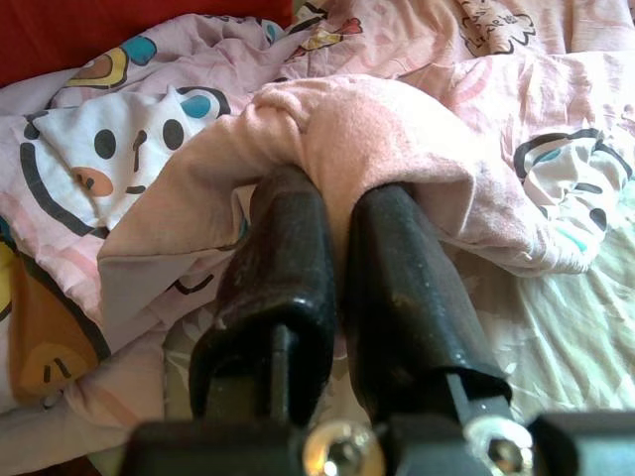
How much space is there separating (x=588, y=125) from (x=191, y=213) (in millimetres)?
428

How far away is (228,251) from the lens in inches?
4.67

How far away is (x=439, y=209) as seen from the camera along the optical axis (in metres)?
0.087

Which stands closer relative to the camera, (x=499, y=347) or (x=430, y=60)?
(x=499, y=347)

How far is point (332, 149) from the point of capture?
77 millimetres

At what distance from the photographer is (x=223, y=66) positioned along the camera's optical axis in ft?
1.561

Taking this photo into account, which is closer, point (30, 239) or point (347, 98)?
point (347, 98)

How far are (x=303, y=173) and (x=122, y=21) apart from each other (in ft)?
1.485

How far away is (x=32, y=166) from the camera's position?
28.5 cm

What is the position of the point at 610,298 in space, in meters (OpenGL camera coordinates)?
(0.274, -0.060, -0.357)

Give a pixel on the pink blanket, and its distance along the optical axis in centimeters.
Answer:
(377, 129), 7.6 centimeters

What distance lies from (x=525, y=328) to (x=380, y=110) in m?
0.316

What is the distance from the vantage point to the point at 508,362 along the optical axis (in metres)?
0.319

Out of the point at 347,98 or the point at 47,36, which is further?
the point at 47,36

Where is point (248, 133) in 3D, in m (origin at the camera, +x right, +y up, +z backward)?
(-0.015, 0.023, -0.092)

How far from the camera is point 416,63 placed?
19.30 inches

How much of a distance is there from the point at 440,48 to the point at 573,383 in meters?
0.417

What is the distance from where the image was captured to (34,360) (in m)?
0.275
